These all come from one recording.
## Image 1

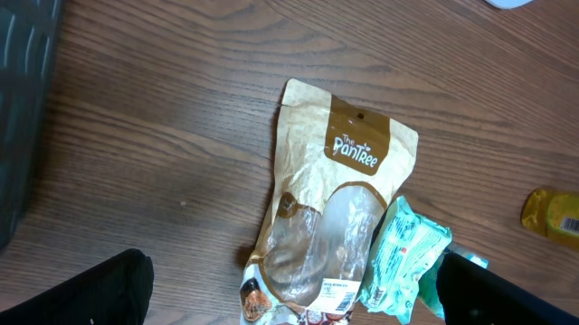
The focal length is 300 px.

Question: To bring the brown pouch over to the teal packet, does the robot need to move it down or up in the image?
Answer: down

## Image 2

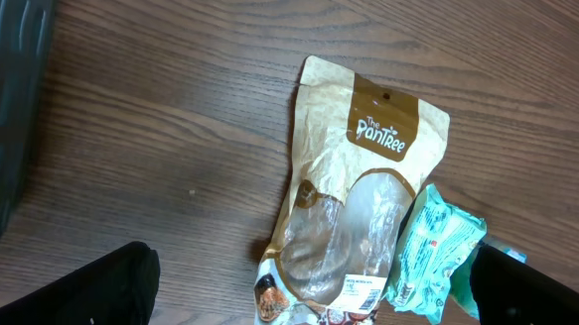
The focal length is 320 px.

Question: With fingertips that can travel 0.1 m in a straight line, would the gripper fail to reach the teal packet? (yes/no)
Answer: Yes.

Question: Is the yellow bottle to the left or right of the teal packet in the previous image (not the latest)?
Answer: right

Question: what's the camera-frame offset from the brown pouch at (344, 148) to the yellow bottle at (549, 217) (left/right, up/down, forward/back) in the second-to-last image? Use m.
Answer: right: 0.267, down: 0.080, forward: 0.092

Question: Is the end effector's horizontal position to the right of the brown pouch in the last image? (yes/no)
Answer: No.

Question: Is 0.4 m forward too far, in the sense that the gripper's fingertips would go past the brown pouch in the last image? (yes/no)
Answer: Yes.

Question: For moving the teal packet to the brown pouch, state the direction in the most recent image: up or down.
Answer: up

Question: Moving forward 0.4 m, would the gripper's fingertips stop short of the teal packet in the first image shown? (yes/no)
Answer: No.

